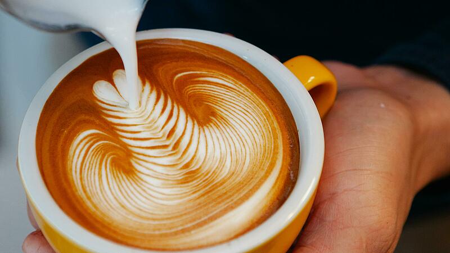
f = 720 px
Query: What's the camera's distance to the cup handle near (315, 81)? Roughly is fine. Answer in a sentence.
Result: The cup handle near (315, 81) lies at roughly 26 centimeters from the camera.
